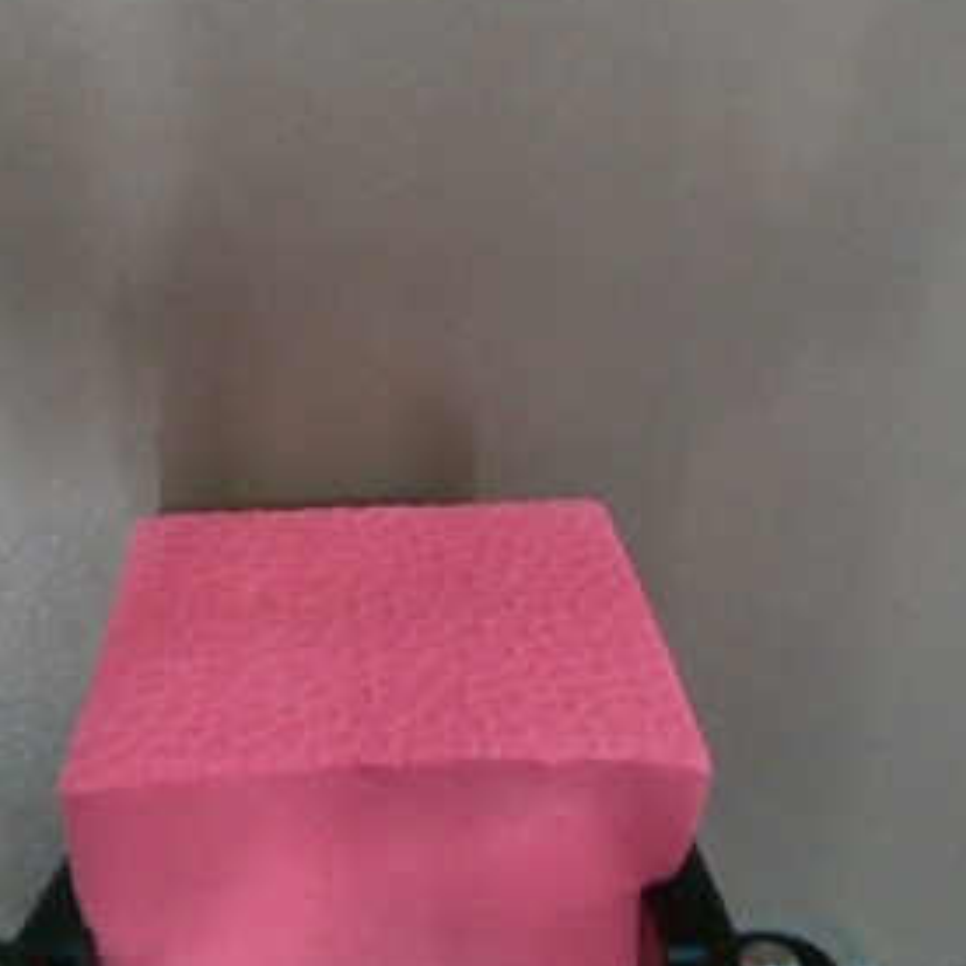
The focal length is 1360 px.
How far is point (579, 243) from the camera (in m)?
0.180
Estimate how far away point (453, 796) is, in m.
0.116
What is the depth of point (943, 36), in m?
0.179
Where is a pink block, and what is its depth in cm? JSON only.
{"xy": [383, 778], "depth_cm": 11.5}
